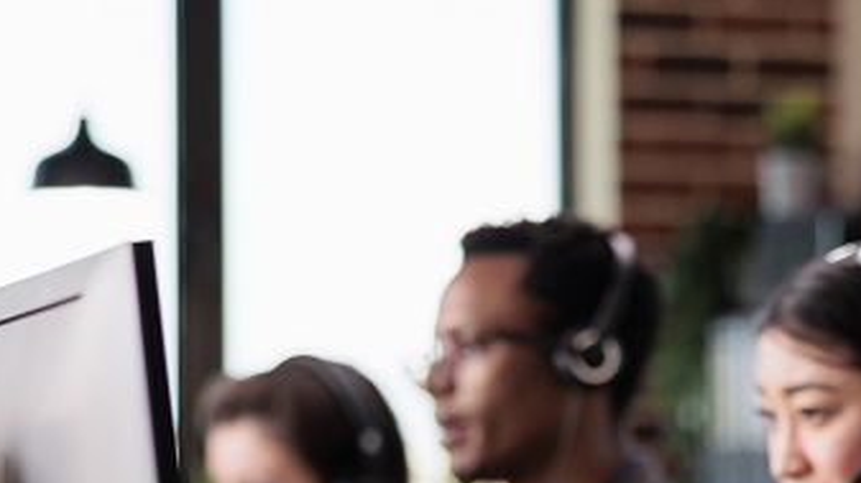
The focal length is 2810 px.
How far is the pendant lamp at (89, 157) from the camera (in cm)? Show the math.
Edges: (31, 180), (134, 180)
Actual size ≈ 16.2 cm
Size in the image = 134 - 31 = 103 px
Depth = focal length × actual size / size in the image = 2810 × 16.2 / 103 = 442.0 cm
